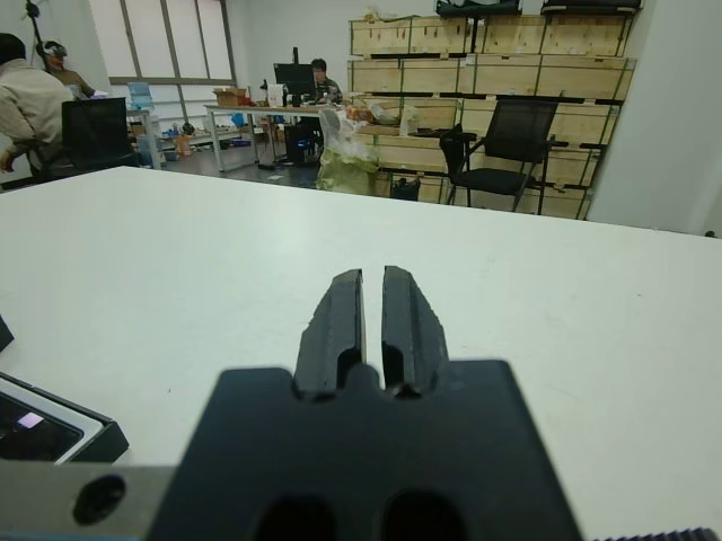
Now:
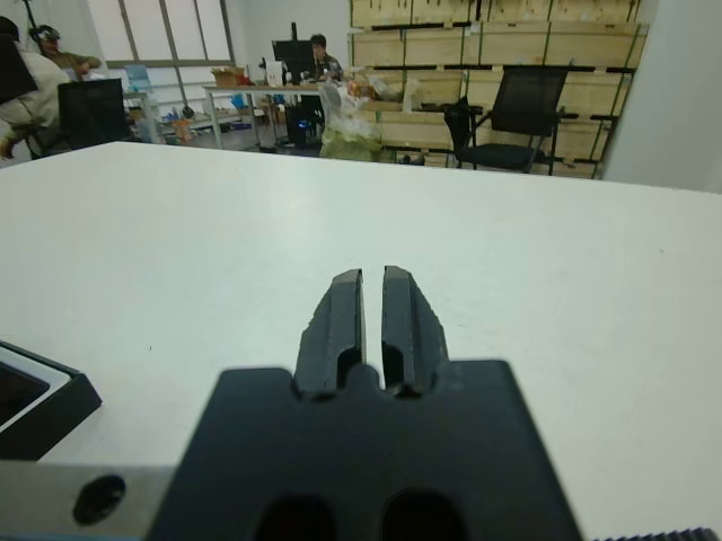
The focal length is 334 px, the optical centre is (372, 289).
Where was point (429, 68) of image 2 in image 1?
[425, 95]
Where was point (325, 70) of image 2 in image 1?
[325, 93]
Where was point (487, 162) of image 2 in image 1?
[481, 187]
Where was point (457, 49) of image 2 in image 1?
[452, 78]
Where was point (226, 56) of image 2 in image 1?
[227, 76]
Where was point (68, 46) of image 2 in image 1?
[72, 63]
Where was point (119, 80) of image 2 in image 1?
[123, 99]
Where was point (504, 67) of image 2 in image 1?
[498, 96]
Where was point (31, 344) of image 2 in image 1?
[54, 384]
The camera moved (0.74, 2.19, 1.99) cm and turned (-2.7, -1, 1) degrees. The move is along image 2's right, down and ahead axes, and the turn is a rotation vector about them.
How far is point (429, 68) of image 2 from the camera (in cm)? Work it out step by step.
Match in image 1: (425, 95)
Lens distortion: small
With the camera's turn undone = (425, 95) rotated by (2.7, 1, -1) degrees = (429, 72)
Shift in y = 72 − 68 = 4 px, too small to triangulate
Depth ≈ 255.2 cm
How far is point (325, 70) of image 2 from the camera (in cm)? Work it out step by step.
Match in image 1: (325, 93)
Lens distortion: small
With the camera's turn undone = (325, 93) rotated by (2.7, 1, -1) degrees = (326, 73)
Shift in y = 73 − 70 = 3 px, too small to triangulate
Depth ≈ 359.0 cm
